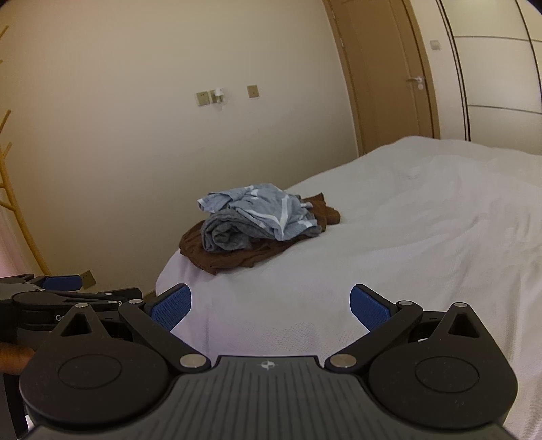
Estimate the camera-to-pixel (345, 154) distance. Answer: 2.44 m
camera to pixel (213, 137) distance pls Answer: 1.54 m
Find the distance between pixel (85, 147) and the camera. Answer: 1.09 m
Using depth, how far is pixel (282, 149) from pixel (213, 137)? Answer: 0.59 m
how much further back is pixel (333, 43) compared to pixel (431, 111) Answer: 0.33 m
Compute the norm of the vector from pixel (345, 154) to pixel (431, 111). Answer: 1.01 m
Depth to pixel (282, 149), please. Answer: 1.91 m
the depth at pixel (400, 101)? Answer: 1.99 m
